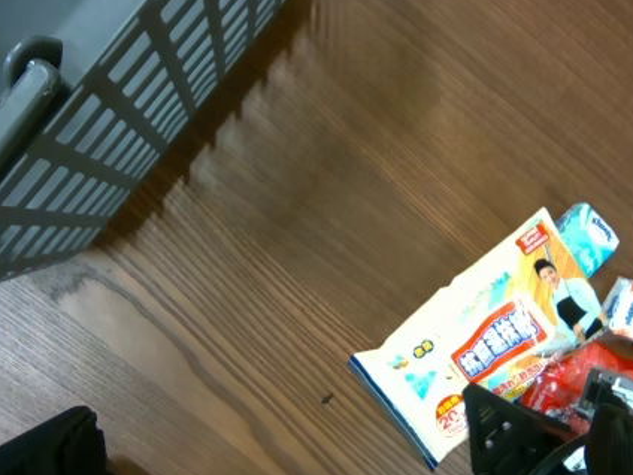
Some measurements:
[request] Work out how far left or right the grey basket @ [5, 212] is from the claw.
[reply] Left: 150 mm
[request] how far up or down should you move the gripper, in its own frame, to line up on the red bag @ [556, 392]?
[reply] Down: 229 mm
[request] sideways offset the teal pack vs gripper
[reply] Right: 222 mm
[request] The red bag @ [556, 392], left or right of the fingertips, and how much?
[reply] Right: 192 mm
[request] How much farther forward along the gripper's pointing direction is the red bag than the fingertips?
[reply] ~273 mm
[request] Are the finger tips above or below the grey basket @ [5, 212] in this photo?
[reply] Below
